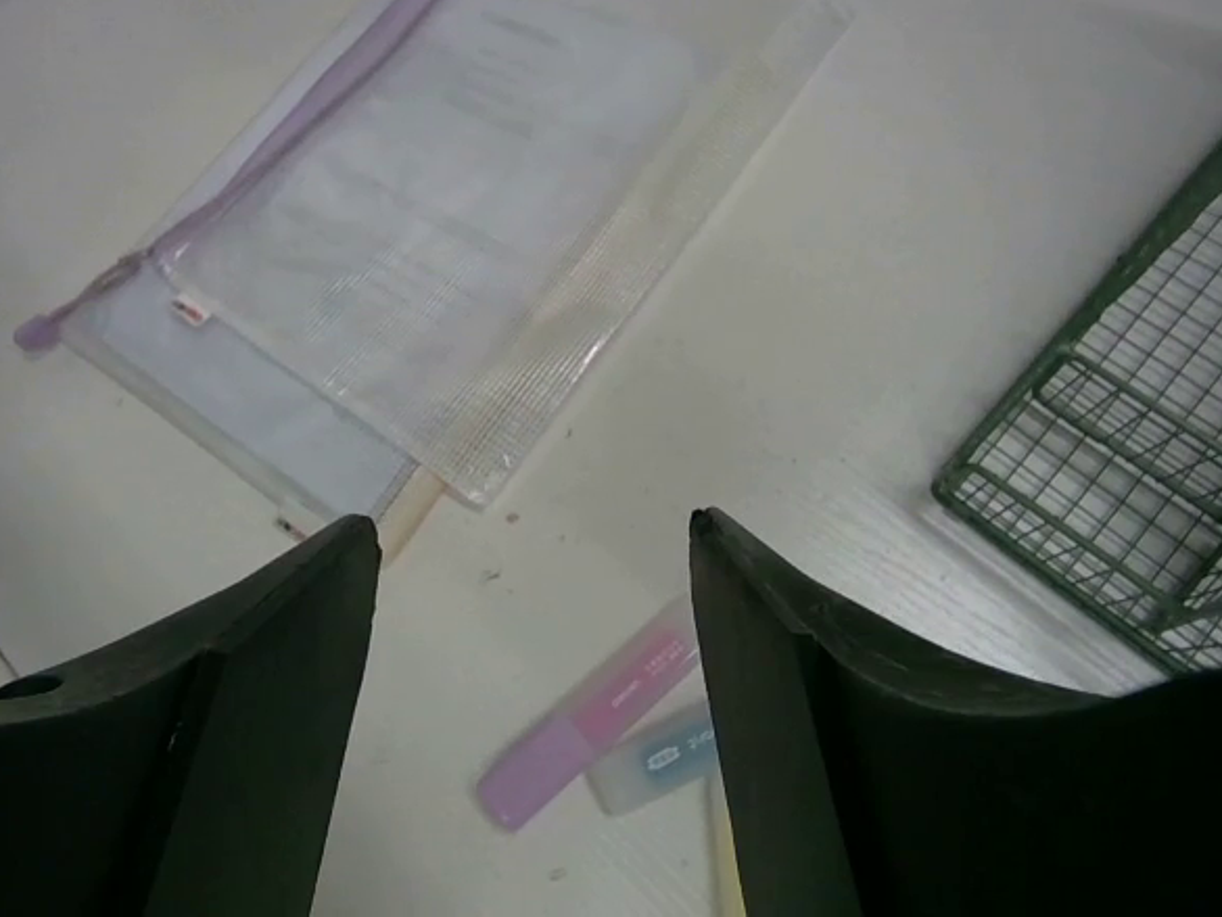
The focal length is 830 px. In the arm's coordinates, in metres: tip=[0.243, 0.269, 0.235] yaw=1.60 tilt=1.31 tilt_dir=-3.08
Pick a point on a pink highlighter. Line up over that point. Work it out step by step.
Pink highlighter: at (588, 723)
Spot straight below the gripper: (628, 684)
Offset right in the image: about -0.017 m
Offset up in the image: about -0.015 m
Image right, in the arm's axes = (cos(yaw), sin(yaw)) = (cos(1.60), sin(1.60)) = (-0.029, 1.000)
Image up, in the arm's axes = (-sin(yaw), cos(yaw)) = (-1.000, -0.029)
Move = offset right * image right + offset up * image up = -0.017 * (-0.029, 1.000) + (-0.015) * (-1.000, -0.029) = (0.015, -0.017) m
New position = tip + move = (0.243, 0.269) + (0.015, -0.017) = (0.258, 0.252) m
Distance to move = sqrt(0.015^2 + (-0.017)^2) = 0.023 m
Lined up before moving (within 0.02 m)? 0.023 >= 0.02, so no
